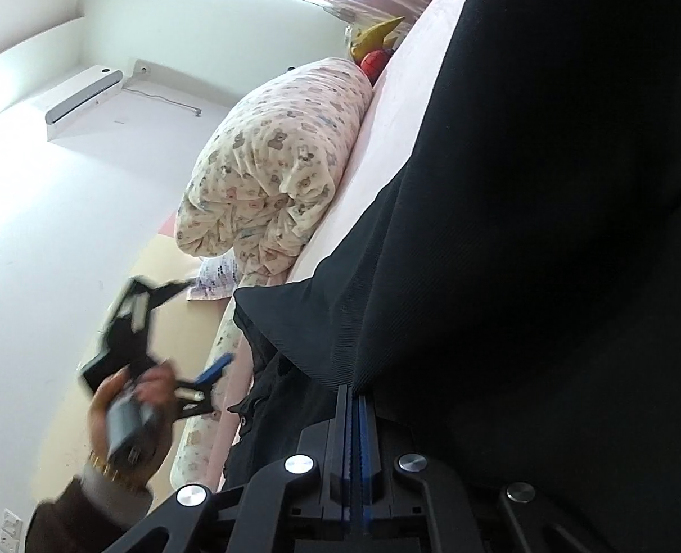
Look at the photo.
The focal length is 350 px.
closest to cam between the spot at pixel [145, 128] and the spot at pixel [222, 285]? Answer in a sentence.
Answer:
The spot at pixel [222, 285] is closer.
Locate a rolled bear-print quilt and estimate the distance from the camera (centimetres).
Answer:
[278, 167], 63.2cm
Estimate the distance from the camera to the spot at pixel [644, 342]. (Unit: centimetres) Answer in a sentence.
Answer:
The camera is 6.9cm from the spot at pixel [644, 342].
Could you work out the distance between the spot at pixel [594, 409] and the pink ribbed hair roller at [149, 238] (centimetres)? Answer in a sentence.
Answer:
No pink ribbed hair roller in view, so I can't say.
